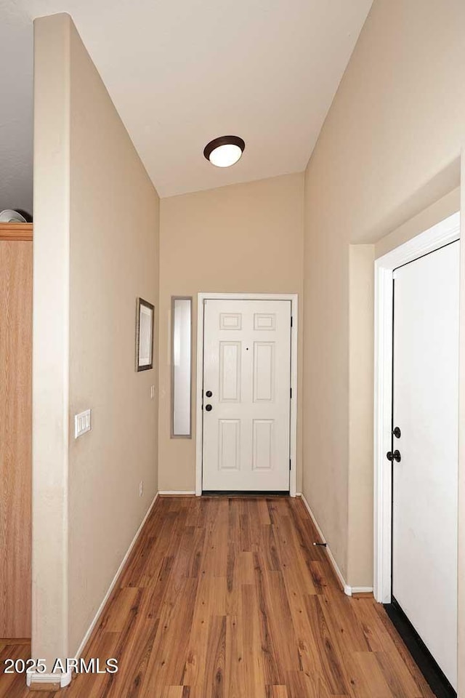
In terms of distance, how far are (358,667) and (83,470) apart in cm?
147

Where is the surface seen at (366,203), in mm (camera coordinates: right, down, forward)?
(674, -728, 2221)

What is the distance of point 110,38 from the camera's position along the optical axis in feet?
6.54

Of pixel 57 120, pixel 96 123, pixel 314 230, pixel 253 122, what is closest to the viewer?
pixel 57 120

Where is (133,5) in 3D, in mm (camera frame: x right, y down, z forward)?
(-406, -1407, 1811)

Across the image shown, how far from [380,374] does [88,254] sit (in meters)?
1.61

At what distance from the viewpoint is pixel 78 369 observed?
1.96 meters

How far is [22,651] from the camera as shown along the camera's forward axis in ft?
6.40

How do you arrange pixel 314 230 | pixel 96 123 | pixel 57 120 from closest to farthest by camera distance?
pixel 57 120
pixel 96 123
pixel 314 230

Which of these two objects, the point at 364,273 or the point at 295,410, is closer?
the point at 364,273

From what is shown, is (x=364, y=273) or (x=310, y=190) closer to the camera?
(x=364, y=273)

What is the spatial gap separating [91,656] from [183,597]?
601 mm

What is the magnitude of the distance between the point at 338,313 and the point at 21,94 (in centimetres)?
214

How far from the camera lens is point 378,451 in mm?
2406

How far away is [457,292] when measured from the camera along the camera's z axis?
1.68m

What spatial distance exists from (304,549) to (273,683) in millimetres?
1273

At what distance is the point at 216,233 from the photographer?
13.4 ft

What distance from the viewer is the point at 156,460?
4047mm

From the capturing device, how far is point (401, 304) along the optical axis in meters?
2.24

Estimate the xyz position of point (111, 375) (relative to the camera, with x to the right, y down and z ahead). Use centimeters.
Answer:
(-68, 15, 250)

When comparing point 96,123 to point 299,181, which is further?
point 299,181

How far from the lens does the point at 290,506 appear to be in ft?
12.6

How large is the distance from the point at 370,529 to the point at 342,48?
2.66 meters
